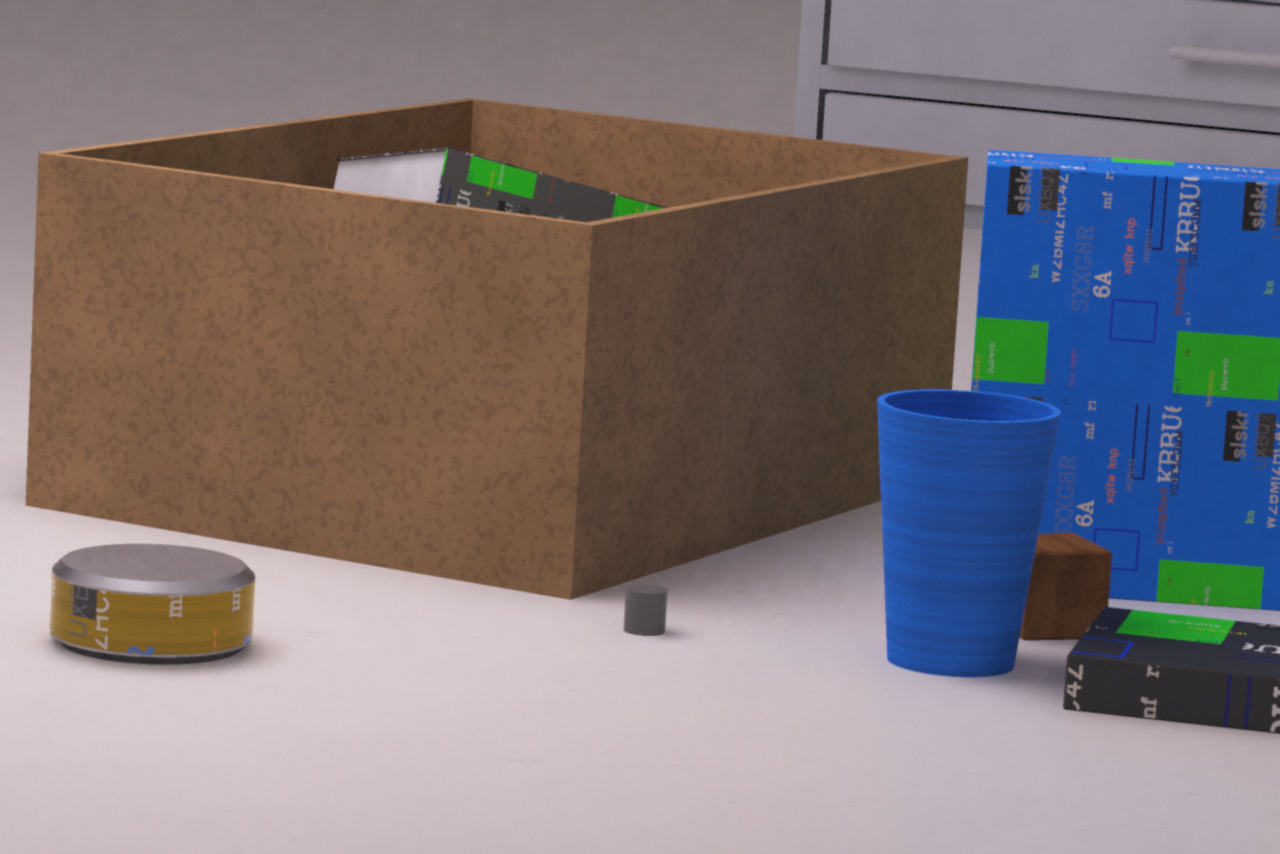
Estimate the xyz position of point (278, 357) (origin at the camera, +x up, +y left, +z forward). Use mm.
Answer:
(32, 167, 2200)

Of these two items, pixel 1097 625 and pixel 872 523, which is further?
pixel 872 523

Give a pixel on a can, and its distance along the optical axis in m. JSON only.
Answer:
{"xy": [152, 603], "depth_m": 1.959}

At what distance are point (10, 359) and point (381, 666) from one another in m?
0.756

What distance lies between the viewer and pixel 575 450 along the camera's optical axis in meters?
2.130

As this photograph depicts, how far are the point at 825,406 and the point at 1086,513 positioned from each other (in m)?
0.189

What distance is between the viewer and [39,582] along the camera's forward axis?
211.1cm

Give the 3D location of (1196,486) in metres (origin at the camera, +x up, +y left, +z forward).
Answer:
(-0.027, -0.257, 2.201)

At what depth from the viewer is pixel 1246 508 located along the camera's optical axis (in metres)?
2.201

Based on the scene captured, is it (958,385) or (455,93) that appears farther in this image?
(455,93)

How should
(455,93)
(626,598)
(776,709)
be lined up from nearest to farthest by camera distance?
(776,709), (626,598), (455,93)

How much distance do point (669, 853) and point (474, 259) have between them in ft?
1.599

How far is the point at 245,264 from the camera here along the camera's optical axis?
2202 mm

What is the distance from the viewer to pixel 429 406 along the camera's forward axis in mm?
2164

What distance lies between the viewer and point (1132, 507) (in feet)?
7.234

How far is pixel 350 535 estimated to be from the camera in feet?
7.195

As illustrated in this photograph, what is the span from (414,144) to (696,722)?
689 mm

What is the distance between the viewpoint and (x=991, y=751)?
1904mm
